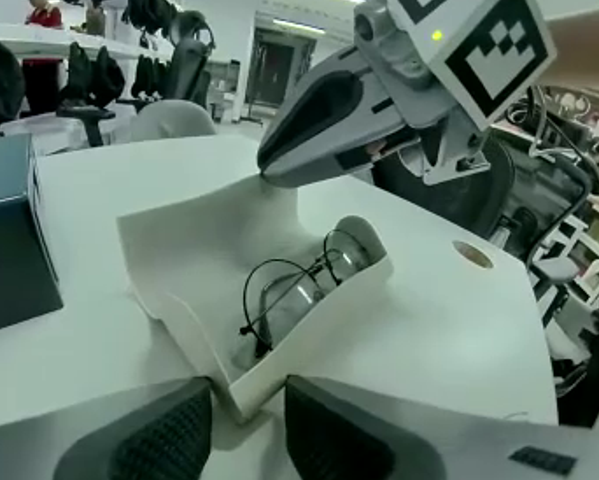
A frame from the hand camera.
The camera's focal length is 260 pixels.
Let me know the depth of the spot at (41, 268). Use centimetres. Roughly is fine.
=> About 9 centimetres.
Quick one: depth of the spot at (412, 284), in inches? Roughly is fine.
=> About 9 inches.
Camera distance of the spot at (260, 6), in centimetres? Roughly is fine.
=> Somewhere near 365 centimetres.
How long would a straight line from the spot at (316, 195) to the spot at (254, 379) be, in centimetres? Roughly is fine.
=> 28 centimetres or so.
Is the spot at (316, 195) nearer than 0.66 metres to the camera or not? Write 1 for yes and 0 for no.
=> 1
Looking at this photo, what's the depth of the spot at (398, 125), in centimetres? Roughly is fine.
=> The camera is 14 centimetres from the spot at (398, 125).
